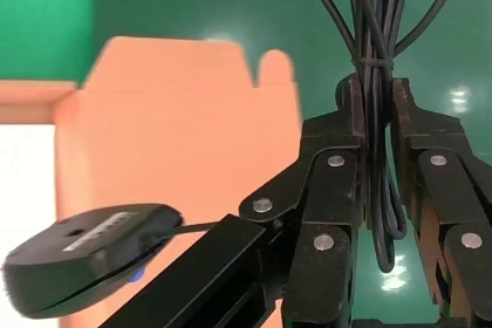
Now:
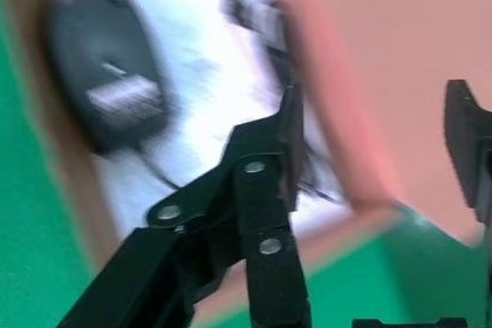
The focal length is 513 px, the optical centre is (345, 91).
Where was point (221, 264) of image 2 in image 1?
on the gripper
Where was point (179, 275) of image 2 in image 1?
on the gripper
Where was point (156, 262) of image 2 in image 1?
on the gripper
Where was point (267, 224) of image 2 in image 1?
on the gripper
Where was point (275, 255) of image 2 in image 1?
on the gripper
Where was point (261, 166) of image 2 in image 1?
on the gripper
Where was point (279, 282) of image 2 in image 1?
on the gripper
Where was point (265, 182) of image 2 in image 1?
on the gripper
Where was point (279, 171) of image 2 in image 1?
on the gripper
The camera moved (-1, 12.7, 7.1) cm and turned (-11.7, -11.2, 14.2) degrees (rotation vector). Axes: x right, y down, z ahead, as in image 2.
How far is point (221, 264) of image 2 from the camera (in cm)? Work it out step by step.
Match in image 1: it moves with the camera, so can't triangulate
Estimated depth ≈ 11.5 cm
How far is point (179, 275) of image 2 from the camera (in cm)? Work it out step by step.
Match in image 1: it moves with the camera, so can't triangulate
Estimated depth ≈ 9.9 cm
